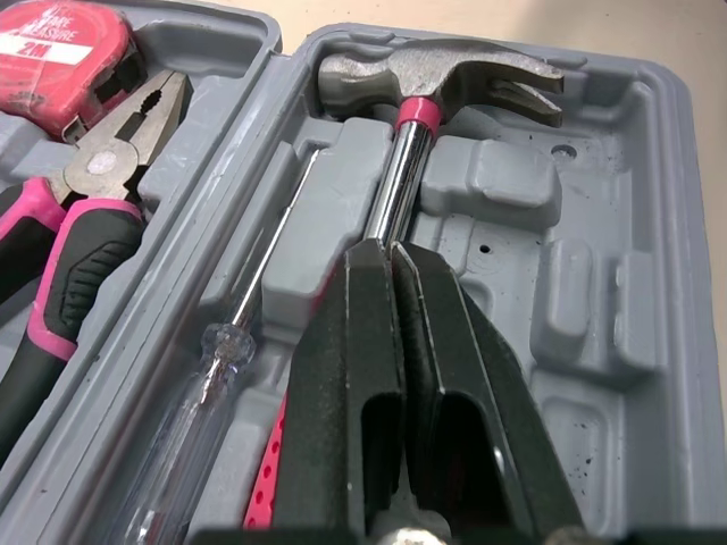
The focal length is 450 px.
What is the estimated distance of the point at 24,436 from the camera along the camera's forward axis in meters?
0.09

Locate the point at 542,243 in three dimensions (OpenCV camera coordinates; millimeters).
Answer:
(48, -8, 118)

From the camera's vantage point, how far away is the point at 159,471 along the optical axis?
94 mm

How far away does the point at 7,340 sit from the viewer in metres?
0.12

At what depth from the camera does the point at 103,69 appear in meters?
0.15

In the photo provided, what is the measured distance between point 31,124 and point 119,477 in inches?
4.71

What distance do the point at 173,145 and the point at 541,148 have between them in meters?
0.11

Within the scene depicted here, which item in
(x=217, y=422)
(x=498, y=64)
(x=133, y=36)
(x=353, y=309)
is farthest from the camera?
(x=133, y=36)

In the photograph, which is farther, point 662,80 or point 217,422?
point 662,80

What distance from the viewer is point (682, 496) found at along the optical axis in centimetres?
8.0

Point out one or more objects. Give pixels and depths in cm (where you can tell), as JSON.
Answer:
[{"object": "clear-handled screwdriver", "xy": [192, 397]}, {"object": "grey plastic tool case", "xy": [620, 204], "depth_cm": 12.2}]

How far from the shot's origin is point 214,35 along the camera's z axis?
16.4cm

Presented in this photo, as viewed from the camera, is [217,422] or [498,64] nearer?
[217,422]

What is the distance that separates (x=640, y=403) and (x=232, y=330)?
0.09 meters

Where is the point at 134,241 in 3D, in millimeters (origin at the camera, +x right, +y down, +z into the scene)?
(-61, -8, 118)

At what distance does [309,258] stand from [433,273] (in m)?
0.04

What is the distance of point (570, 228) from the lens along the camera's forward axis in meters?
0.12

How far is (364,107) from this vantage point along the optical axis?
5.69 inches
